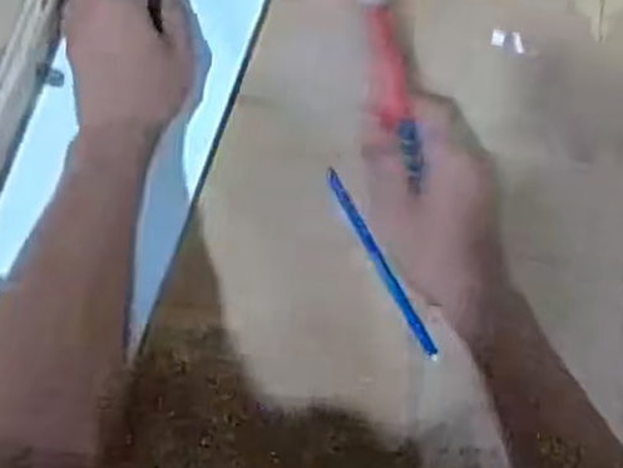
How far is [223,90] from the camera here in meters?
0.65

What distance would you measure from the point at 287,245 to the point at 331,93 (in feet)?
0.39

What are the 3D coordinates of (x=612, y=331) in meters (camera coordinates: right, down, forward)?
(0.239, 0.078, 0.684)

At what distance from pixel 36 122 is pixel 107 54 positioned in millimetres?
109

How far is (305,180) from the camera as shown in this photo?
0.67 meters

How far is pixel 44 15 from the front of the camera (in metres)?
0.61

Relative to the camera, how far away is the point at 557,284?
2.268 ft

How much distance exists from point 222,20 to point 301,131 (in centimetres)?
9.7

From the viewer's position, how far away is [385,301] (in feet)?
2.19

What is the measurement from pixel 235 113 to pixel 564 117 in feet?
0.86

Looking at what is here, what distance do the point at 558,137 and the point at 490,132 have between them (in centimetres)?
5.4

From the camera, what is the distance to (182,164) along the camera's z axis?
2.098 ft

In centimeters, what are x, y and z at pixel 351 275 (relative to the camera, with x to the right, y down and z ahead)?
(3.2, 3.2, 67.1)

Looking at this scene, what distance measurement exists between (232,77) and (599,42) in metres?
0.29

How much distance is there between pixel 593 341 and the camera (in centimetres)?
68.4

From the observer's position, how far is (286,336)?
668 mm

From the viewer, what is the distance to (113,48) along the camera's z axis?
55.6 centimetres

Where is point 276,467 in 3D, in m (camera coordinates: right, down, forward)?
(-0.025, 0.176, 0.666)
